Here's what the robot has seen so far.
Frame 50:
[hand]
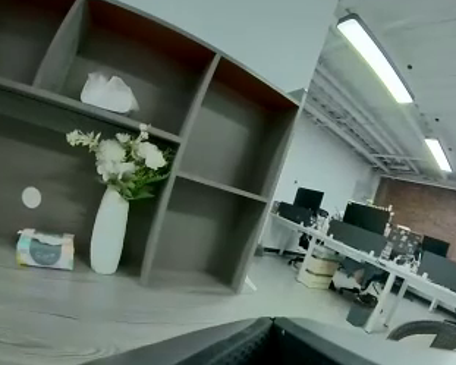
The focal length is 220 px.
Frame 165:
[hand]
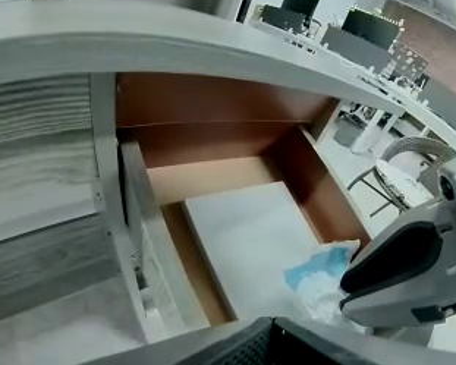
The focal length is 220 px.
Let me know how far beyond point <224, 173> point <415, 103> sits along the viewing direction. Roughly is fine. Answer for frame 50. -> 1.7 m more distance.
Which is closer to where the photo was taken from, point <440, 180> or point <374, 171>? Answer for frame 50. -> point <440, 180>
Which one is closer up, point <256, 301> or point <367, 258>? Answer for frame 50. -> Looks like point <256, 301>.
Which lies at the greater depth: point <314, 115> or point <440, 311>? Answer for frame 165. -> I think point <314, 115>.
